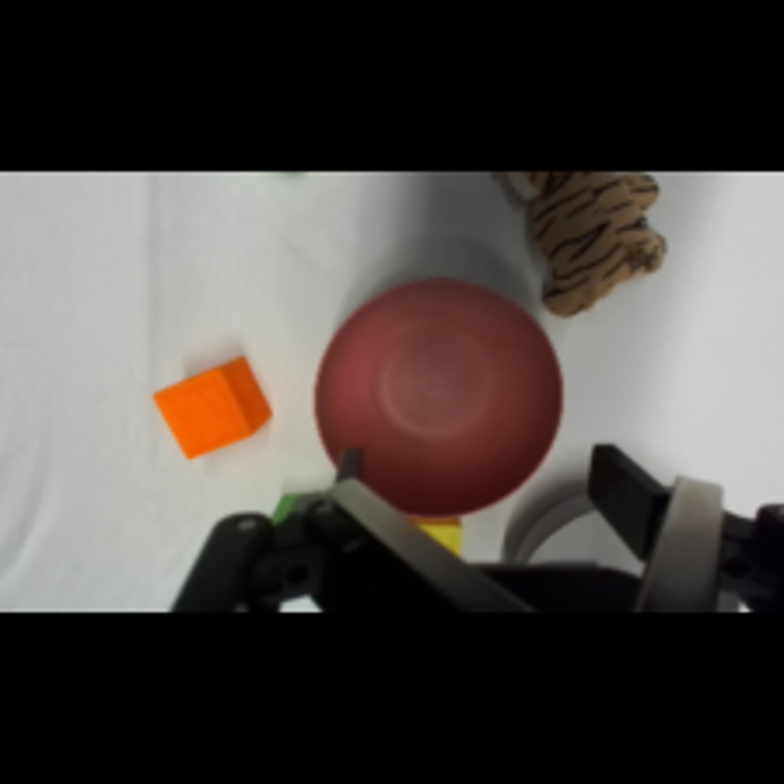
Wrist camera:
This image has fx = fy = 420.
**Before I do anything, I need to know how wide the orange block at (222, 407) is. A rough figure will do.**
7 centimeters

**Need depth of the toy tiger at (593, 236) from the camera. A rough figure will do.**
26 centimeters

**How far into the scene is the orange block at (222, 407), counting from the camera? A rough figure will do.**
31 centimeters

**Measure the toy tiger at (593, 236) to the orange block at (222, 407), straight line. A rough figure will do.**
28 centimeters

